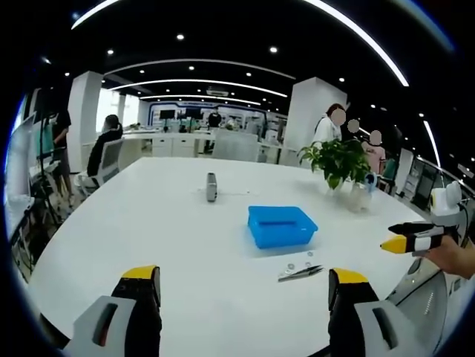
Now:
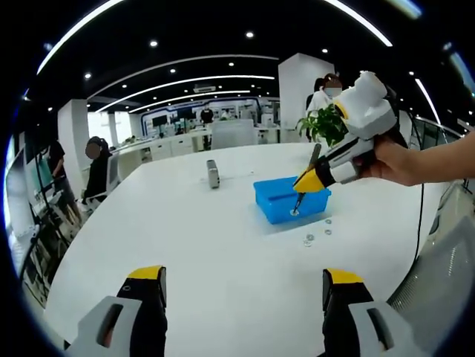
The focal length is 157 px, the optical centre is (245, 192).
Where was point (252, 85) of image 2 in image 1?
[264, 99]
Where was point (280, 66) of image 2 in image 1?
[295, 86]
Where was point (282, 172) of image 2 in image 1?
[276, 197]
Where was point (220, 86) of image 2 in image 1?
[232, 93]
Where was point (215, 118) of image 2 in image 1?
[221, 124]
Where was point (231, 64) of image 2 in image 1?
[248, 74]
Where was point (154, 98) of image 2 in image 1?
[167, 90]
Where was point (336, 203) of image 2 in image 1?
[320, 238]
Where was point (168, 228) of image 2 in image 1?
[163, 233]
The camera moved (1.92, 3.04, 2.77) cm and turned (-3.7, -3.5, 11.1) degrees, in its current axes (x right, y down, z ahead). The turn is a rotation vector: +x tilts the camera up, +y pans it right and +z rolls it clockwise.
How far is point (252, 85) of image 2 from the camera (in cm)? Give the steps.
In image 1: (264, 99)
Lens distortion: too large to triangulate
Depth by eye ≈ 443.2 cm
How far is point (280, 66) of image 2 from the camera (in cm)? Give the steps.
In image 1: (295, 86)
Lens distortion: too large to triangulate
Depth by eye ≈ 258.8 cm
